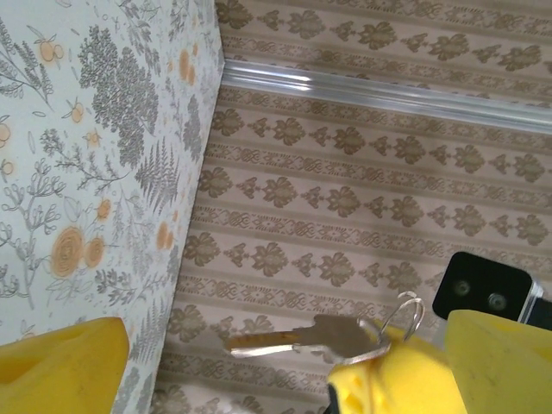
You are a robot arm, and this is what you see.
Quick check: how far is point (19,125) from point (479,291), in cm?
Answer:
About 27.5 centimetres.
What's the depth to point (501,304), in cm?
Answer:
About 17.1 centimetres.
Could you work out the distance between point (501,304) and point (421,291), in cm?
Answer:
About 53.4 centimetres.
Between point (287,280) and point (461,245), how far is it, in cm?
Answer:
About 36.8 centimetres.
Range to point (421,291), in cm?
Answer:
About 66.4 centimetres.
